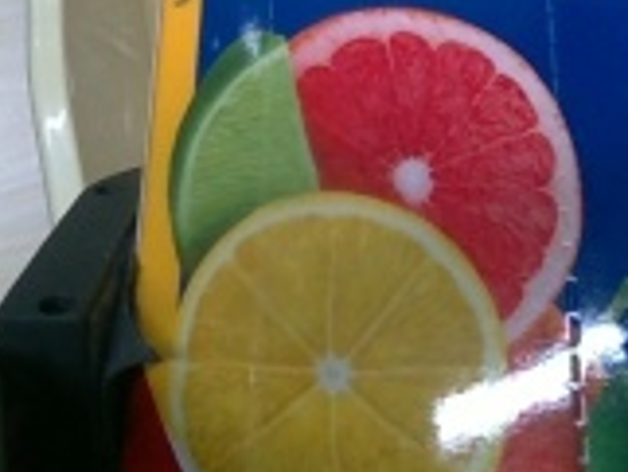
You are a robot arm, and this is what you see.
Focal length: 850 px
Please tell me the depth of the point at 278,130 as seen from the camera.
The point at 278,130 sits about 83 mm away.
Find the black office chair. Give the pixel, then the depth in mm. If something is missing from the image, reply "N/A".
N/A
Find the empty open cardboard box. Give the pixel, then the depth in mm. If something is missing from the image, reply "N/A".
N/A
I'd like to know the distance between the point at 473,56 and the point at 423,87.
Roughly 6 mm.
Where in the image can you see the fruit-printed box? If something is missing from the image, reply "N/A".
415,290
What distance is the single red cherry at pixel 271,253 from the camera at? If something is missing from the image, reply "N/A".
N/A
